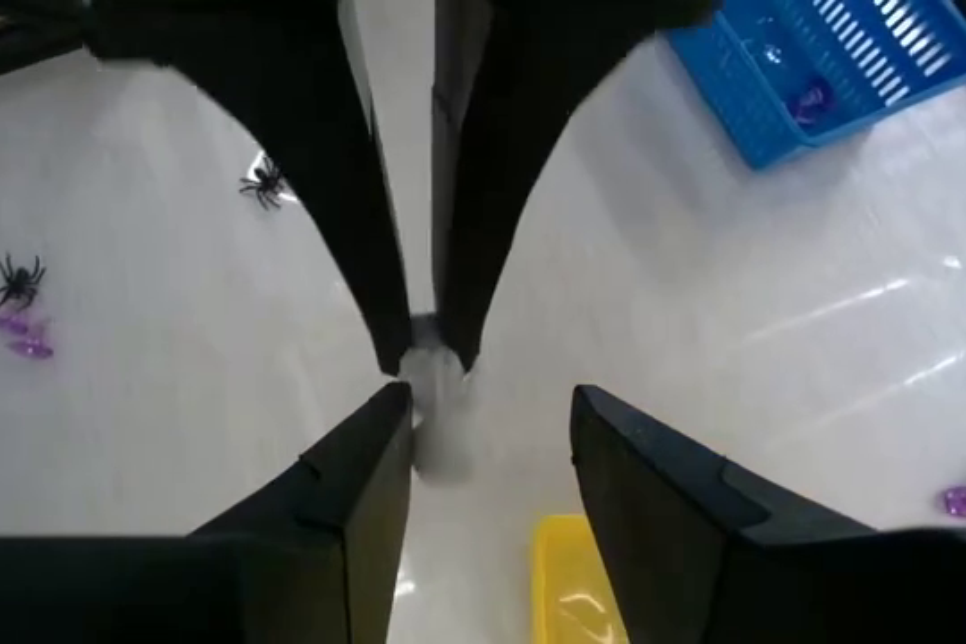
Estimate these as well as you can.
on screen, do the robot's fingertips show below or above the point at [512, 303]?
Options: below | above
below
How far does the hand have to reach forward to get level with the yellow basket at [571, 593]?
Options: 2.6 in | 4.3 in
4.3 in
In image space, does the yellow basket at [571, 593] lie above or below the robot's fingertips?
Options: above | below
below
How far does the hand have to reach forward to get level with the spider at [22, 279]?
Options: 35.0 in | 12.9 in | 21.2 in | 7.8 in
7.8 in
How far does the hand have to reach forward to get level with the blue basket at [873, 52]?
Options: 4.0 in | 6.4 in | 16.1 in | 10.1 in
10.1 in
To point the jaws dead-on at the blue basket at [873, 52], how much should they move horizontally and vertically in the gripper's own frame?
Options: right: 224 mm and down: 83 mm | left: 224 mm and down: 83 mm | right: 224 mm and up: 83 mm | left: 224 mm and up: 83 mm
right: 224 mm and up: 83 mm
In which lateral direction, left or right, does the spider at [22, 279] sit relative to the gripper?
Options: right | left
left
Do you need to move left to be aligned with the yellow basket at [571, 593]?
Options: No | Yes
No
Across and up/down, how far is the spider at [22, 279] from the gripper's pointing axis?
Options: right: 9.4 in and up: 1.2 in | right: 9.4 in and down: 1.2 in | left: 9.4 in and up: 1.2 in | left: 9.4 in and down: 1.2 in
left: 9.4 in and down: 1.2 in
